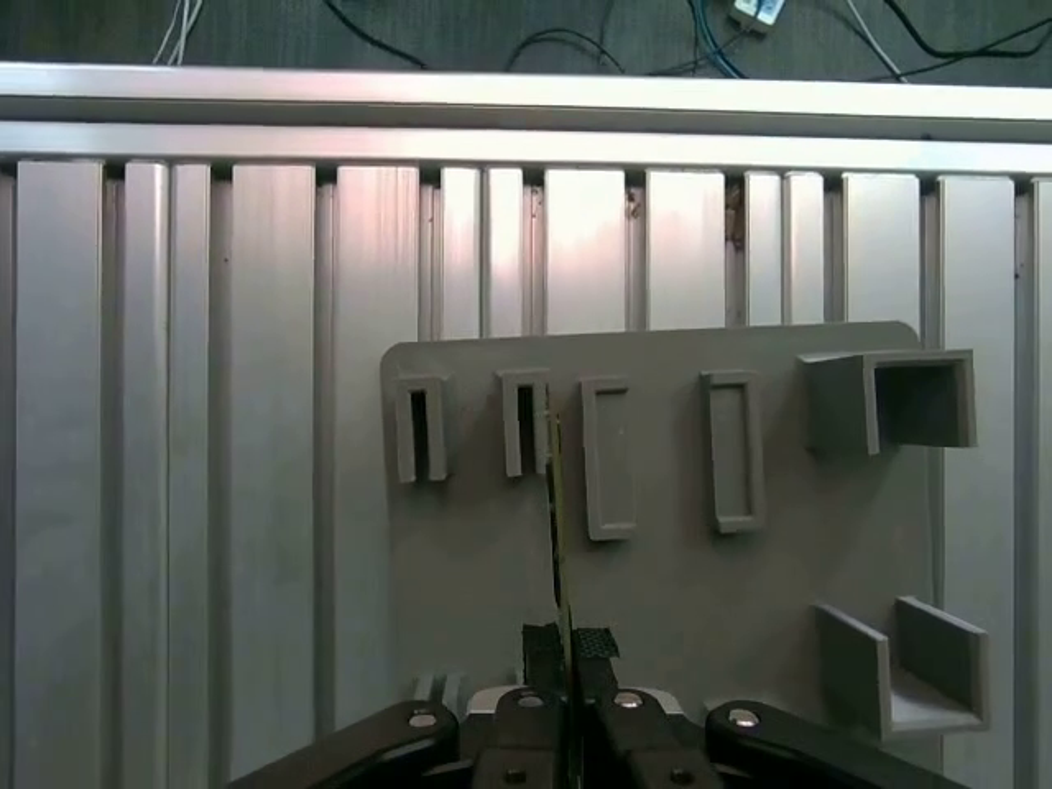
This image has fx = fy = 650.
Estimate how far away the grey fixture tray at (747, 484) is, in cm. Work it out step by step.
Physical size ≈ 20.6 cm
Edge pixels: (392, 550), (929, 529)
Size in pixels = sqrt((929 - 392)^2 + (550 - 529)^2) = 537 px
Distance = focal length * physical size / size in pixels = 650 * 20.6 / 537 = 24.9 cm
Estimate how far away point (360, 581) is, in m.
0.246
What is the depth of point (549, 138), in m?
0.251
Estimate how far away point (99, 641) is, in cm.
24.1
